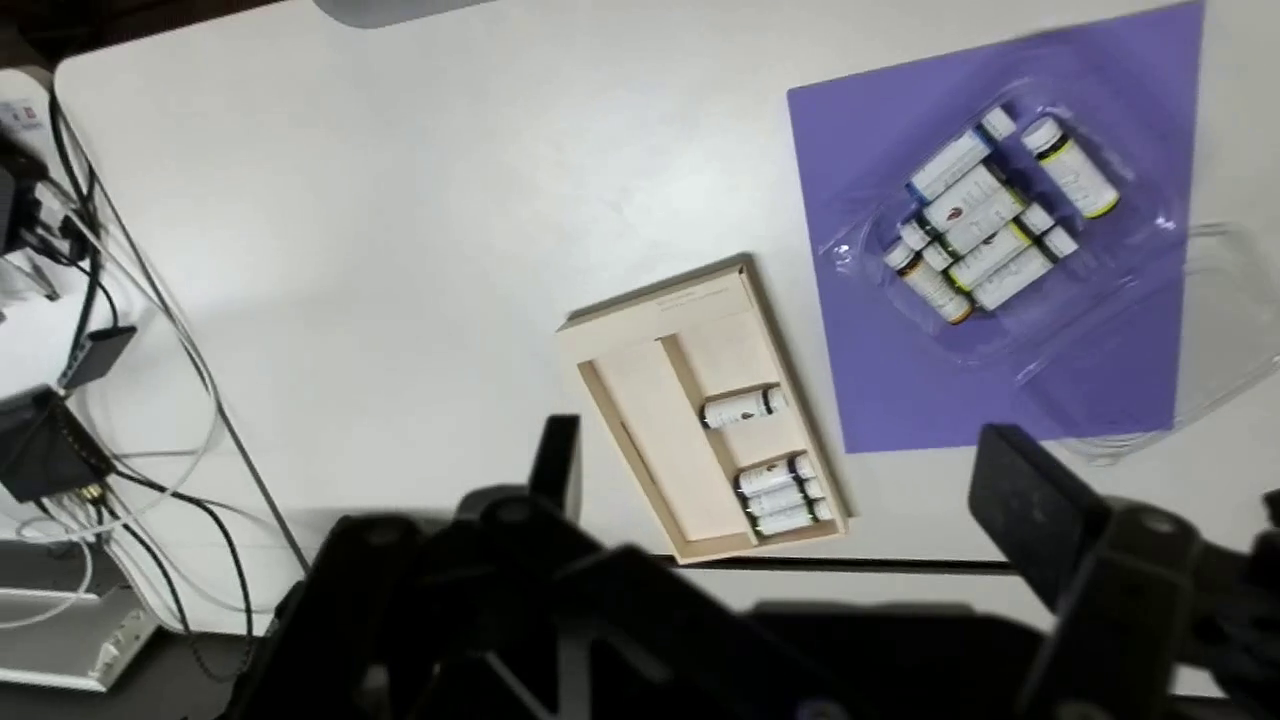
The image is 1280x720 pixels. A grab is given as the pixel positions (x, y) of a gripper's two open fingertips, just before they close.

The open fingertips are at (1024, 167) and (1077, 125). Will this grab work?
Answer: Yes

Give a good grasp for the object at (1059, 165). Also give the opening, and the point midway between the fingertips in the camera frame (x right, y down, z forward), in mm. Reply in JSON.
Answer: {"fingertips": [[1040, 188], [1098, 146]], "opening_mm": 43, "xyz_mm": [298, -138, 515]}

